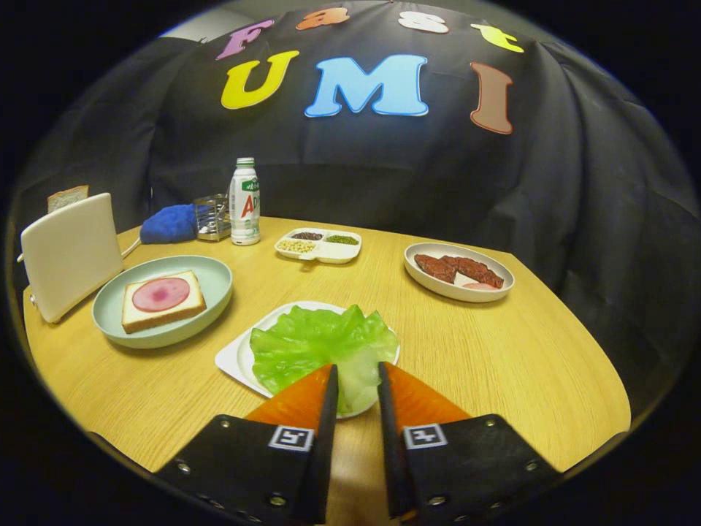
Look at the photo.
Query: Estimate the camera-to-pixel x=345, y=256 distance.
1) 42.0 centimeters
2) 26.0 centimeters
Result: 1
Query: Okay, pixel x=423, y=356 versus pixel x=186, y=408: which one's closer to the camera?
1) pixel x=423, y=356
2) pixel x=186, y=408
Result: 2
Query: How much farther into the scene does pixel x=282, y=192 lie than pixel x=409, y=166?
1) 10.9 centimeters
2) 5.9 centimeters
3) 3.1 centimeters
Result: 1
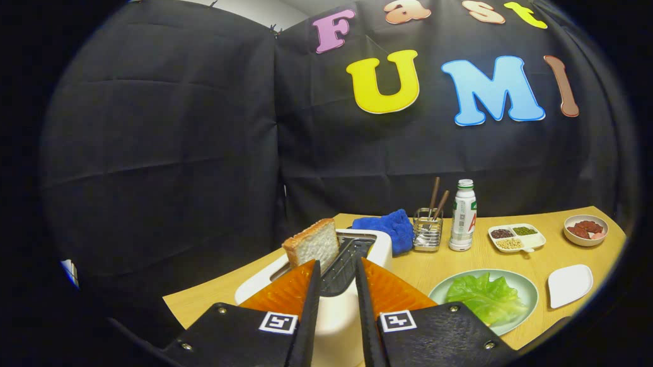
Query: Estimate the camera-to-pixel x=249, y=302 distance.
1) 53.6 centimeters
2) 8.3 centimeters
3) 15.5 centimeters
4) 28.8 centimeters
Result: 2
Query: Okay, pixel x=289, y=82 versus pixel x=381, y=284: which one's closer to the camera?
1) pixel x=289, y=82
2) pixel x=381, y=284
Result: 2
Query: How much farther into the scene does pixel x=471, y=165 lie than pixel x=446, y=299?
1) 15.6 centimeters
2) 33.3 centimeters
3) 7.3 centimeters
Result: 2
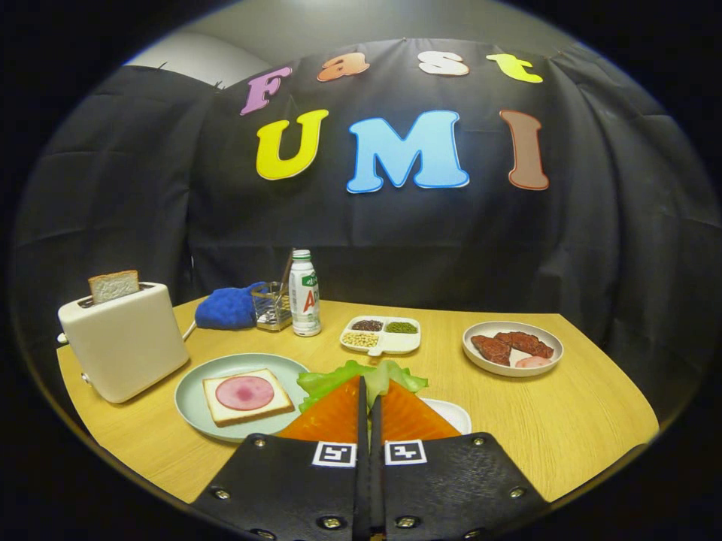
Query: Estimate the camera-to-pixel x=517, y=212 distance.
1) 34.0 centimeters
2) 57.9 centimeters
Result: 2
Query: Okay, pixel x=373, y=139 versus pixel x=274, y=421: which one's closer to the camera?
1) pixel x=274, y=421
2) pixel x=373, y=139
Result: 1
